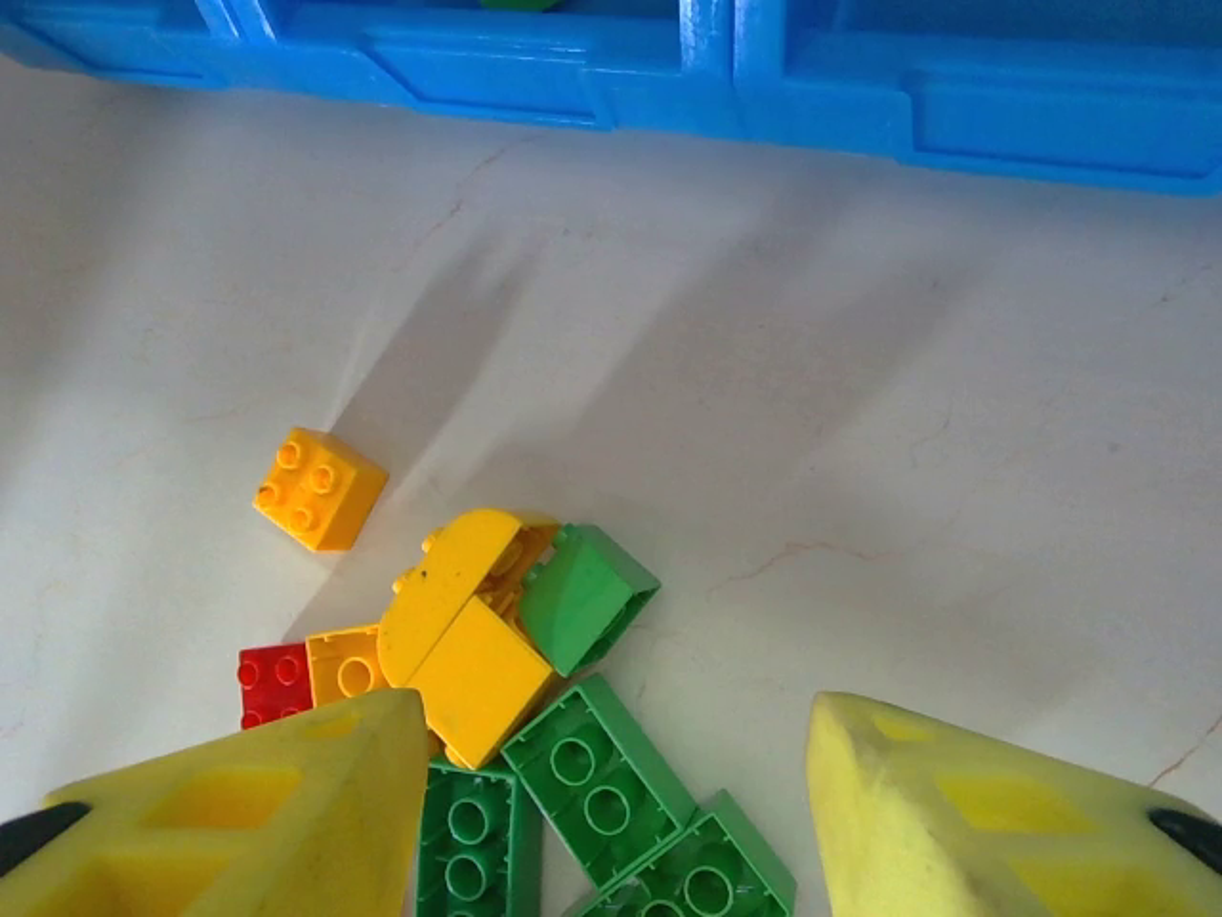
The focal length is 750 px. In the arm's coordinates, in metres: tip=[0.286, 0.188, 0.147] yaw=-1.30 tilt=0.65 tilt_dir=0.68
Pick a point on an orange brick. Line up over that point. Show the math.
Orange brick: at (317, 486)
Where the gripper would land: (747, 625)
Gap right in the image ≈ -0.137 m
Gap up in the image ≈ 0.042 m
Image right, in the arm's axes = (cos(yaw), sin(yaw)) = (cos(-1.30), sin(-1.30)) = (0.267, -0.964)
Image up, in the arm's axes = (-sin(yaw), cos(yaw)) = (0.964, 0.267)
Move = gap right × image right + gap up × image up = -0.137 × (0.267, -0.964) + 0.042 × (0.964, 0.267) = (0.004, 0.143) m
Goal = tip + move = (0.286, 0.188) + (0.004, 0.143) = (0.290, 0.331) m
Distance to move = √(0.004² + 0.143²) = 0.143 m
Lined up before the move (within 0.02 m)? 0.143 ≥ 0.02, so no
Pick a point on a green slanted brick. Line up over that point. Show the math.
Green slanted brick: at (589, 593)
Where the gripper would land: (747, 625)
Gap right in the image ≈ -0.040 m
Gap up in the image ≈ 0.010 m
Image right, in the arm's axes = (cos(yaw), sin(yaw)) = (cos(-1.30), sin(-1.30)) = (0.267, -0.964)
Image up, in the arm's axes = (-sin(yaw), cos(yaw)) = (0.964, 0.267)
Move = gap right × image right + gap up × image up = -0.040 × (0.267, -0.964) + 0.010 × (0.964, 0.267) = (-0.001, 0.041) m
Goal = tip + move = (0.286, 0.188) + (-0.001, 0.041) = (0.285, 0.229) m
Distance to move = √((-0.001)² + 0.041²) = 0.041 m
Lined up before the move (within 0.02 m)? 0.041 ≥ 0.02, so no
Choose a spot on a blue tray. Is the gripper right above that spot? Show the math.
Blue tray: at (764, 86)
Where the gripper would land: (747, 625)
Gap right in the image ≈ 0.013 m
Gap up in the image ≈ 0.132 m
Image right, in the arm's axes = (cos(yaw), sin(yaw)) = (cos(-1.30), sin(-1.30)) = (0.267, -0.964)
Image up, in the arm's axes = (-sin(yaw), cos(yaw)) = (0.964, 0.267)
Move = gap right × image right + gap up × image up = 0.013 × (0.267, -0.964) + 0.132 × (0.964, 0.267) = (0.131, 0.023) m
Goal = tip + move = (0.286, 0.188) + (0.131, 0.023) = (0.417, 0.211) m
Distance to move = √(0.131² + 0.023²) = 0.133 m
Lined up (within 0.02 m)? 0.133 ≥ 0.02, so no
